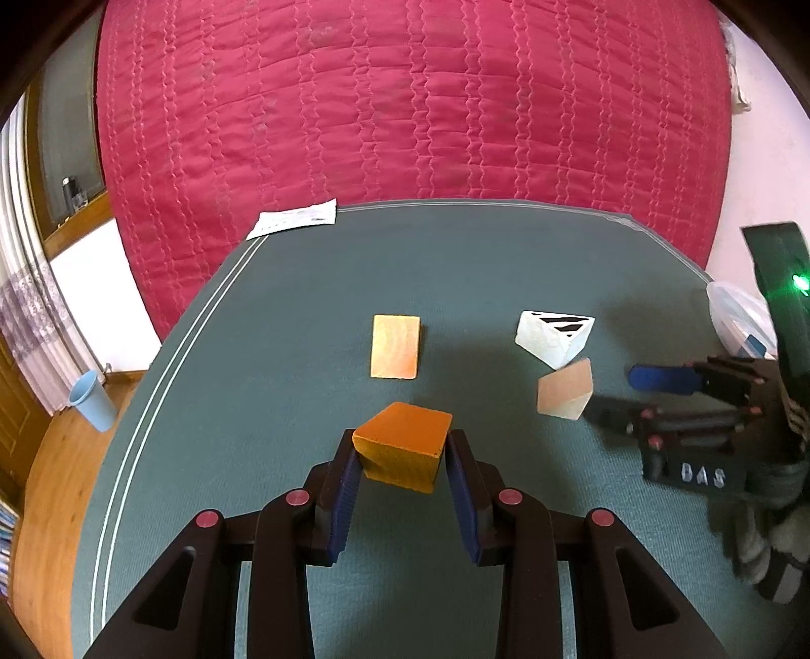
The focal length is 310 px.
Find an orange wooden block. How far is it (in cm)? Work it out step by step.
Location: (395, 337)
Edge pixels: (393, 378), (397, 315)
Size in the image = sqrt((397 - 393)^2 + (378 - 315)^2) = 63 px
True size ≈ 4.0 cm
Depth = focal length * true size / size in the image = 310 * 4.0 / 63 = 19.7 cm
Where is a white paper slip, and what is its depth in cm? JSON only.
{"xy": [319, 214], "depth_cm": 46.3}
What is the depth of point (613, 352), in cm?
21.3
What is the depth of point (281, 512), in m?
0.07
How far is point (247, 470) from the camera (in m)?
0.15
